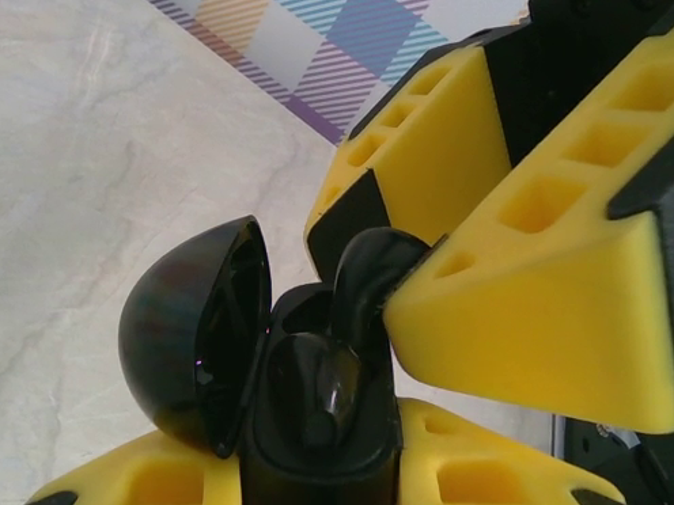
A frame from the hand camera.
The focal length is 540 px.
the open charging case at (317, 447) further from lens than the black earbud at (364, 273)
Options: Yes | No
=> No
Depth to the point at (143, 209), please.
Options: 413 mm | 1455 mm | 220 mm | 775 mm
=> 413 mm
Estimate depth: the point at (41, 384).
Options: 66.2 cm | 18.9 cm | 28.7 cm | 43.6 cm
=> 28.7 cm
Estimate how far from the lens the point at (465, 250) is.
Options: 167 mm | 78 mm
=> 78 mm
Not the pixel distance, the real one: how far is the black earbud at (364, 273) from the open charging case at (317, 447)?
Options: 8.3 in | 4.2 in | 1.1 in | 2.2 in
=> 1.1 in
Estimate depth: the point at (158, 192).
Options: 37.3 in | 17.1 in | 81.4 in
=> 17.1 in
